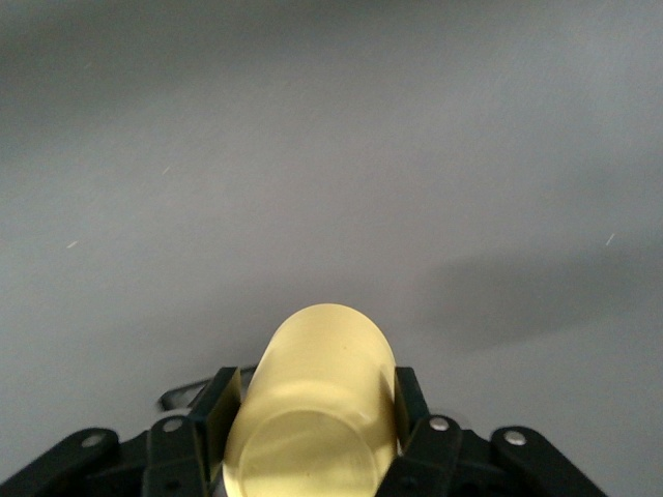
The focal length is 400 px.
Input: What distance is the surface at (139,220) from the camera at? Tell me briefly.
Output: Close to 0.375 m.
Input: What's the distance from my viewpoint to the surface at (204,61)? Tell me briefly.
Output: 0.337 m.
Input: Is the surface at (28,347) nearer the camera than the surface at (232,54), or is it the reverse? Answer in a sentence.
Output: I'd say the surface at (232,54).
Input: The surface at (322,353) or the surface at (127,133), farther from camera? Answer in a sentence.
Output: The surface at (127,133) is deeper.
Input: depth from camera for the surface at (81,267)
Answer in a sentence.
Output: The surface at (81,267) sits about 0.393 m away.
